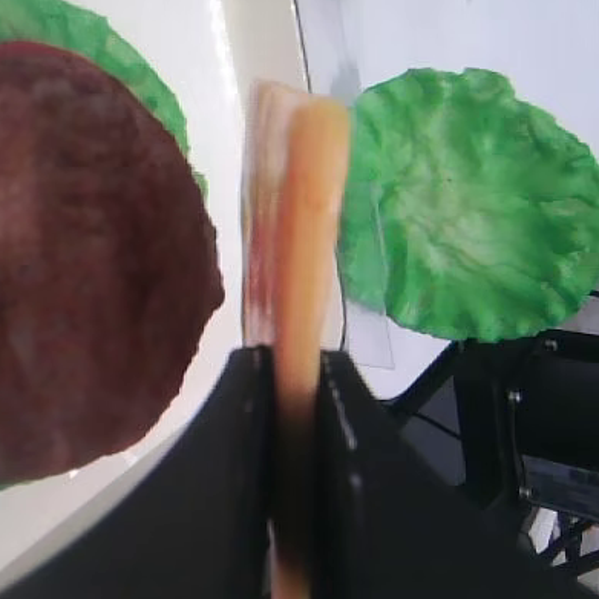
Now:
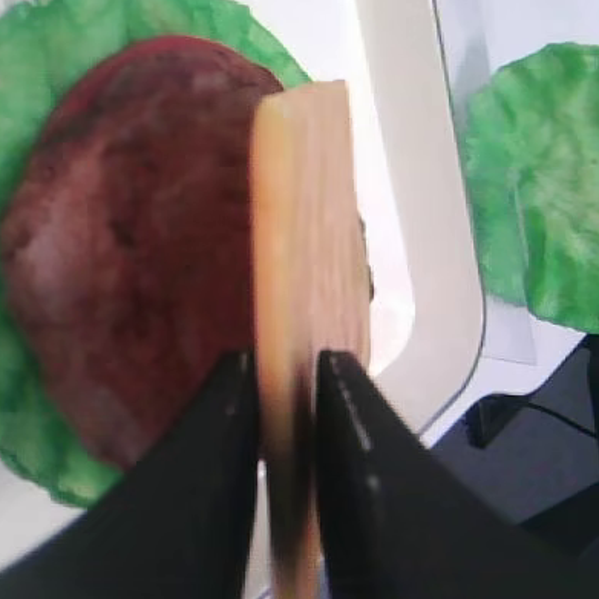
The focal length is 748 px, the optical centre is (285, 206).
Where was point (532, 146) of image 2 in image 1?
[395, 163]
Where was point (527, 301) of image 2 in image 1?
[388, 308]
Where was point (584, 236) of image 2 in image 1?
[440, 249]
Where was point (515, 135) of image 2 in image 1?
[380, 153]
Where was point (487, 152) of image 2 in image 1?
[354, 167]
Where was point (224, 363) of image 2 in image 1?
on the gripper
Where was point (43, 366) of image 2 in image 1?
out of view
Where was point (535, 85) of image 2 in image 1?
[397, 106]
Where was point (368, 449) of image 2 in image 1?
on the gripper
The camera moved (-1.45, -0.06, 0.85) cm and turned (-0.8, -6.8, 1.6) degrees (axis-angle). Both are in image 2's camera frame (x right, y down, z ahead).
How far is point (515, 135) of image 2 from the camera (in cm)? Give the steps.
Same point in image 1: (380, 153)
Lens distortion: small
Without the rotation = (380, 153) rotated by (0.8, 6.8, -1.6) degrees = (470, 137)
Disparity in x = 470 - 515 = -45 px
Pixels from centre = 470 - 285 = 185 px
Depth = (focal length · move right - pixels from centre · move ahead) / disparity = (748 · (-1.45) - 185 · 0.85) / (-45) = (-1084.6 - 157.25) / (-45) = -1241.85 / (-45) = 27.6 cm
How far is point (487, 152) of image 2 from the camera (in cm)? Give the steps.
Same point in image 1: (354, 167)
Lens distortion: small
Without the rotation = (354, 167) rotated by (0.8, 6.8, -1.6) degrees = (444, 152)
Disparity in x = 444 - 487 = -43 px
Pixels from centre = 444 - 285 = 159 px
Depth = (focal length · move right - pixels from centre · move ahead) / disparity = (748 · (-1.45) - 159 · 0.85) / (-43) = (-1084.6 - 135.15) / (-43) = -1219.75 / (-43) = 28.4 cm
